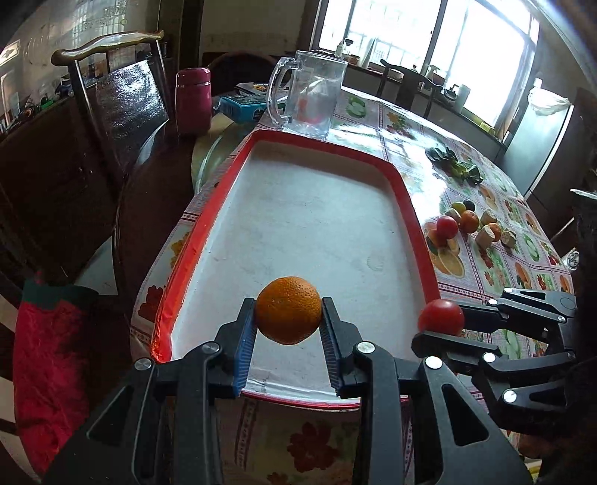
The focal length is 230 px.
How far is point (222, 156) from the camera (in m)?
0.299
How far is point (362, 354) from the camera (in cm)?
7.3
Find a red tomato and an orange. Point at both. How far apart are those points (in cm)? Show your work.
Red tomato: pixel (442, 315), depth ≈ 10.6 cm
Orange: pixel (289, 305), depth ≈ 10.3 cm
Offset in the image plane ≈ 8.9 cm
Depth offset = 10.6 - 10.3 = 0.3 cm
Straight-line distance = √(offset in the image plane² + depth offset²) = √(8.9² + 0.3²) = 8.9 cm
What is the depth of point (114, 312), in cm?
33.4
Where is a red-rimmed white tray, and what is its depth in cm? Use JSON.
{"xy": [322, 213], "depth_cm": 24.1}
